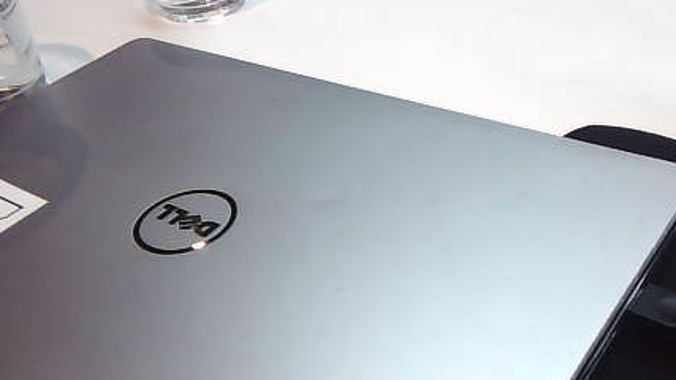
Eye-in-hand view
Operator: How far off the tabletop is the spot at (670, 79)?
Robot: 0 mm
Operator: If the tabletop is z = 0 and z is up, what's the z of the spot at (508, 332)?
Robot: 20 mm
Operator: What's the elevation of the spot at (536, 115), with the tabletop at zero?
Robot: 0 mm
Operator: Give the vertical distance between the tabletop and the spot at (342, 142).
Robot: 21 mm
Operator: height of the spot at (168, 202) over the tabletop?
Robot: 19 mm
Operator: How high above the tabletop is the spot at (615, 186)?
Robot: 23 mm
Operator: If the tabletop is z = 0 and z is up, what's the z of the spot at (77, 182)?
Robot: 18 mm
